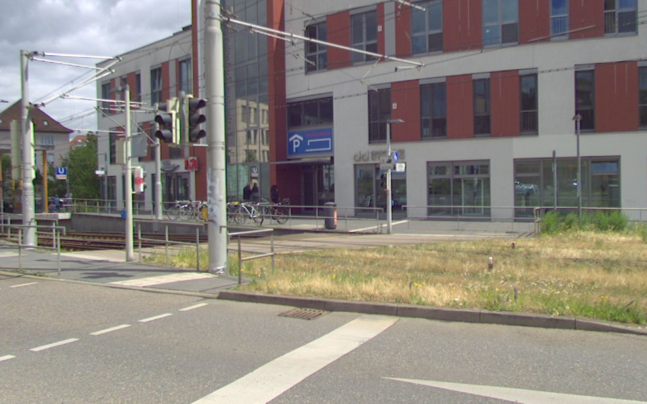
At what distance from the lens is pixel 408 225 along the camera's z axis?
24.4m

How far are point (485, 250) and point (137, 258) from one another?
29.1 feet

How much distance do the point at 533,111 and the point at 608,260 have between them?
47.1 feet

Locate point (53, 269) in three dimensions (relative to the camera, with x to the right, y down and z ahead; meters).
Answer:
(-5.76, 1.39, 11.97)

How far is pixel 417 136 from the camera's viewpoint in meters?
26.9

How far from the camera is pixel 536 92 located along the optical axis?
24.6m

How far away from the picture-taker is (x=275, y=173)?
1231 inches

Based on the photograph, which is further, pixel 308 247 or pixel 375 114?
pixel 375 114

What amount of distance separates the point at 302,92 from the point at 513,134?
464 inches

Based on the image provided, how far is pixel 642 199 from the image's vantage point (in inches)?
920

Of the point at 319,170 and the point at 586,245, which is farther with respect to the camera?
the point at 319,170

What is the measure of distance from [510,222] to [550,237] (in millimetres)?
8009

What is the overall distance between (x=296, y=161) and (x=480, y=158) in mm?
10935

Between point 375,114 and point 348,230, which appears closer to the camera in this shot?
point 348,230

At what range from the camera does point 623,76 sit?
76.7ft

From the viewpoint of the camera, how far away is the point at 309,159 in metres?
31.0

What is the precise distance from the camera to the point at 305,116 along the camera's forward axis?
30991mm

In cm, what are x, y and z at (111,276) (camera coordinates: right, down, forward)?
(-409, 139, 1083)

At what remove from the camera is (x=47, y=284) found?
9914 millimetres

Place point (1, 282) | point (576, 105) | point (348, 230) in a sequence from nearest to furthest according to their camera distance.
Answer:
1. point (1, 282)
2. point (348, 230)
3. point (576, 105)

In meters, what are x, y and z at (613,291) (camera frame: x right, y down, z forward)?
(4.28, 1.27, 8.23)

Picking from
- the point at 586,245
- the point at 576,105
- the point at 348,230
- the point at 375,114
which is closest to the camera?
the point at 586,245

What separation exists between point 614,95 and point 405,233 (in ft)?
36.6
